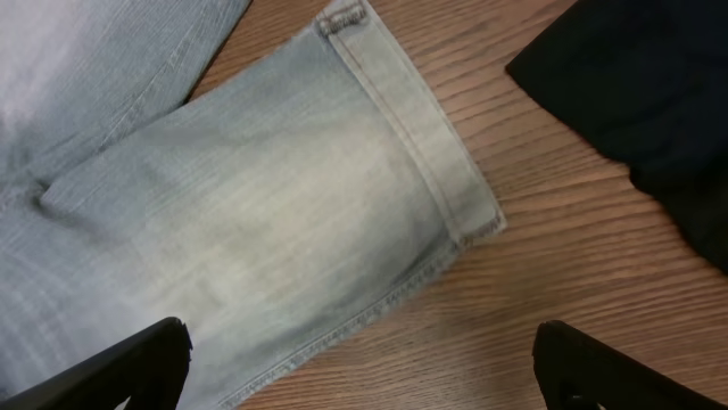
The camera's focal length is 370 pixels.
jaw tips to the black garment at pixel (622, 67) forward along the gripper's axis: 17.2 cm
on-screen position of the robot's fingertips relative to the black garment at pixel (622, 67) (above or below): below
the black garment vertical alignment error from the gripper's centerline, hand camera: 5.4 cm up
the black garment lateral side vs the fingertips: right
